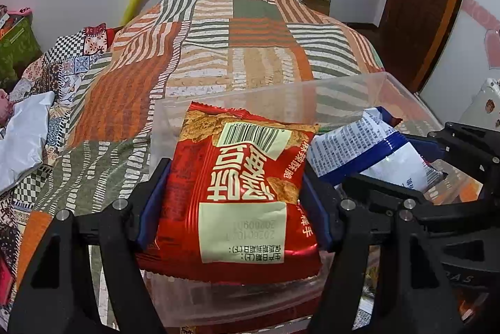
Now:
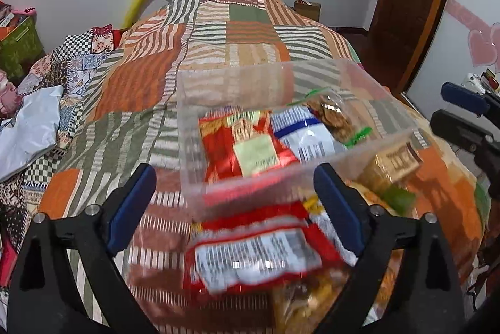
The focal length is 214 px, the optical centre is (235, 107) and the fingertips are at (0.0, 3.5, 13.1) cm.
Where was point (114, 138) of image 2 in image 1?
[89, 178]
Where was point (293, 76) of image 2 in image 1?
[316, 93]
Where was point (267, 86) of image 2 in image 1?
[282, 108]
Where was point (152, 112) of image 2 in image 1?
[132, 146]
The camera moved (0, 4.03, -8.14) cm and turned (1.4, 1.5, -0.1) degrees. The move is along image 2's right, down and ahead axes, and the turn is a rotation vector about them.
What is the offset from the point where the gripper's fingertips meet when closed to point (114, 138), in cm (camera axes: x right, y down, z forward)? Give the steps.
Same point in image 1: (89, 178)
Lens distortion: too large to triangulate
Estimated depth ≈ 26.3 cm
Right of the camera ≈ -17.0 cm
Down from the camera ≈ 4.3 cm
Offset = (right, down, depth) − fingertips = (-17.0, 4.3, 26.3) − (0.0, 3.5, 13.1) = (-17.0, 0.8, 13.2) cm
Between the fingers? no
